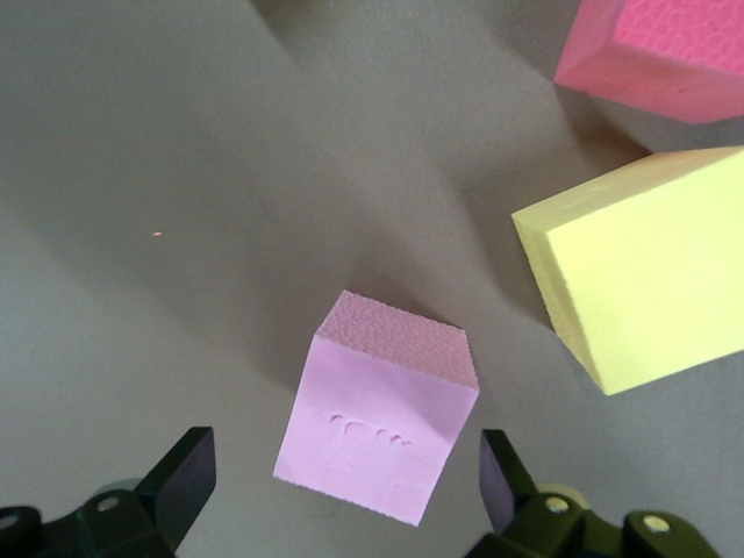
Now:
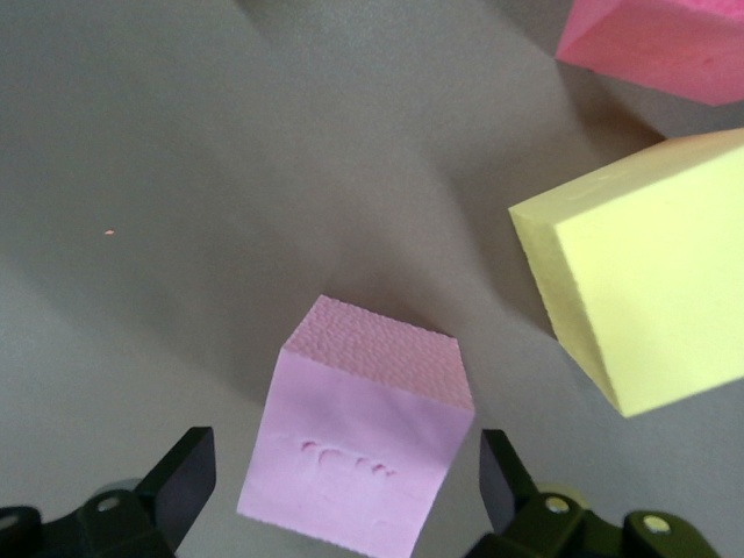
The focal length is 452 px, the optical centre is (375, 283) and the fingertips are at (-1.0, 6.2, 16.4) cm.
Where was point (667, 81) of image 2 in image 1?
[651, 104]
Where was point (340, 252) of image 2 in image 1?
[361, 252]
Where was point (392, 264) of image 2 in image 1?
[407, 263]
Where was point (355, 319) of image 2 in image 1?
[374, 311]
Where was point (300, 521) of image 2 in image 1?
[328, 484]
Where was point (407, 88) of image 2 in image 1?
[422, 108]
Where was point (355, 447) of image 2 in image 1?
[376, 420]
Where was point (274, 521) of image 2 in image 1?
[306, 484]
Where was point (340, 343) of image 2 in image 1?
[362, 331]
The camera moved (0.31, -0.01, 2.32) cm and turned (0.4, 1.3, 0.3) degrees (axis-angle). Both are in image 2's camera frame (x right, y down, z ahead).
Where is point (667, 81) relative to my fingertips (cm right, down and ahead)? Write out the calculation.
Match in image 1: (651, 104)
Lens distortion: small
Corrected for the turn = (651, 104) rotated by (-0.4, -1.3, -0.3) degrees = (635, 109)
Parallax in x = 635 - 667 = -32 px
Pixels from centre = 635 - 375 = 260 px
Depth = (focal length * move right - pixels from centre * move ahead) / parallax = (452 * 0.31 - 260 * 2.32) / (-32) = (140.12 - 603.2) / (-32) = -463.08 / (-32) = 14.5 cm
Right of the camera ~ 9.5 cm
Down from the camera ~ -6.6 cm
From the fingertips = (right, down, depth) - fingertips = (9.5, -6.6, 14.5) - (-1.0, 6.2, 16.4) = (10.5, -12.8, -1.9) cm
Between the fingers? no
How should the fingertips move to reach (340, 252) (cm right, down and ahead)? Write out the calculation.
Match in image 1: (361, 252)
Lens distortion: small
Corrected for the turn = (361, 252) rotated by (-0.4, -1.3, -0.3) degrees = (351, 255)
Parallax in x = 351 - 340 = 11 px
Pixels from centre = 351 - 375 = -24 px
Depth = (focal length * move right - pixels from centre * move ahead) / parallax = (452 * 0.31 - (-24) * 2.32) / 11 = (140.12 - (-55.68)) / 11 = 195.8 / 11 = 17.8 cm
Right of the camera = (x - centre x) * depth / focal length = (340 - 375) * 17.8 / 452 = -1.4 cm
Down from the camera = (y - centre y) * depth / focal length = (252 - 283) * 17.8 / 452 = -1.2 cm
From the fingertips = (right, down, depth) - fingertips = (-1.4, -1.2, 17.8) - (-1.0, 6.2, 16.4) = (-0.4, -7.4, 1.4) cm
Between the fingers? no
